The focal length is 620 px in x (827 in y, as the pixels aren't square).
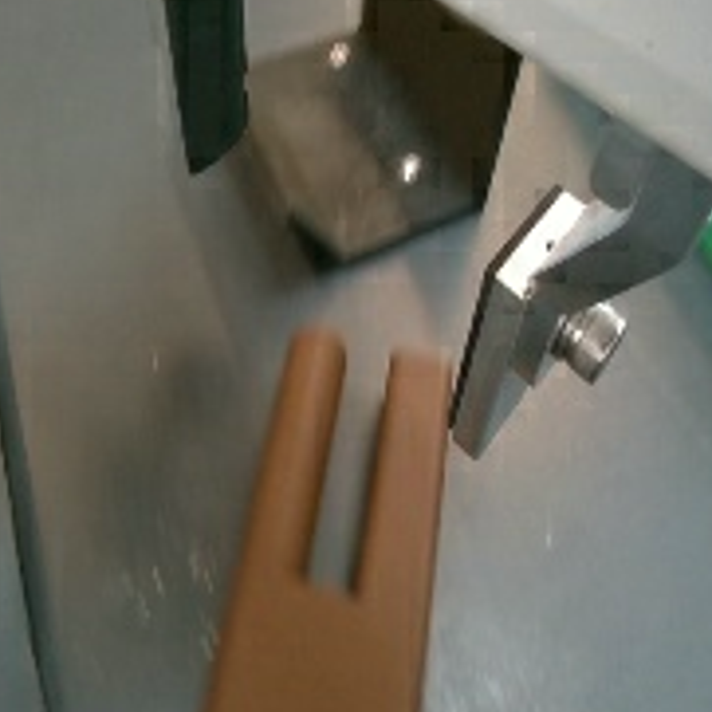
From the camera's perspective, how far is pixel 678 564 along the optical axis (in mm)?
226

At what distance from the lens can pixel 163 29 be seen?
0.156m

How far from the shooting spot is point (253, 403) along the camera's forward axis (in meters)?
0.241

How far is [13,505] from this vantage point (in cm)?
21.1

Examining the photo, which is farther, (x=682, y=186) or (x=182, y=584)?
(x=182, y=584)

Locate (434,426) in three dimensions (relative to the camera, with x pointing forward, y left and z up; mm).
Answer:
(215, -27, -18)

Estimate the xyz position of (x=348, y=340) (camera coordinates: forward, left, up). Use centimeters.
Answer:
(26.0, 0.4, 0.5)

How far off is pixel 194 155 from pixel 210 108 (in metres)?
0.011

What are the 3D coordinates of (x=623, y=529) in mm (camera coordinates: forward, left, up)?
(231, -97, -48)

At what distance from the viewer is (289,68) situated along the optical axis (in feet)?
1.089

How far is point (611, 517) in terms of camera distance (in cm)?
23.2

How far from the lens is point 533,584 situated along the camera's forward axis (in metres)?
0.217

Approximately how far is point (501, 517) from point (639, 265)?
0.467 ft

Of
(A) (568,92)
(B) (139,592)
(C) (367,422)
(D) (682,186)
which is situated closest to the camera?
(D) (682,186)

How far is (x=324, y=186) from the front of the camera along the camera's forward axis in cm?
29.1

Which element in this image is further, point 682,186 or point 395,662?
point 395,662

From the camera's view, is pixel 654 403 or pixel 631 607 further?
pixel 654 403

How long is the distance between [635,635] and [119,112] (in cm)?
29.5

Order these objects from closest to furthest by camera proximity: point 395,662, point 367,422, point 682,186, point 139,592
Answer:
point 682,186
point 395,662
point 139,592
point 367,422

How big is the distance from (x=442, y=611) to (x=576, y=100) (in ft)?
0.788

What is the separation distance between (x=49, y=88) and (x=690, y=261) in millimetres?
331

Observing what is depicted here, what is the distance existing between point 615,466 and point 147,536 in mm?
177

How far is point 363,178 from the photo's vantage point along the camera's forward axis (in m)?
0.296
